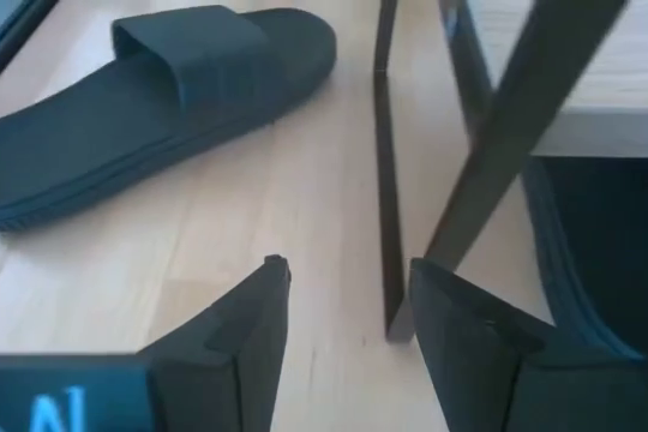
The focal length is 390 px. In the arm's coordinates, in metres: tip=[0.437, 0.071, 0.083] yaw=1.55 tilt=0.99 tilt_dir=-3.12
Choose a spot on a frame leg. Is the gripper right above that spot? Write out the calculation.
Frame leg: at (388, 180)
Going straight down, the gripper lands at: (350, 370)
Gap right in the image: about 0.028 m
Gap up in the image: about 0.111 m
Image right, in the arm's axes = (cos(yaw), sin(yaw)) = (cos(1.55), sin(1.55)) = (0.021, 1.000)
Image up, in the arm's axes = (-sin(yaw), cos(yaw)) = (-1.000, 0.021)
Move = gap right * image right + gap up * image up = 0.028 * (0.021, 1.000) + 0.111 * (-1.000, 0.021) = (-0.110, 0.030) m
Target = tip + move = (0.437, 0.071) + (-0.110, 0.030) = (0.327, 0.101) m
Distance to move = sqrt((-0.110)^2 + 0.030^2) = 0.114 m
Lined up (within 0.02 m)? 0.114 >= 0.02, so no
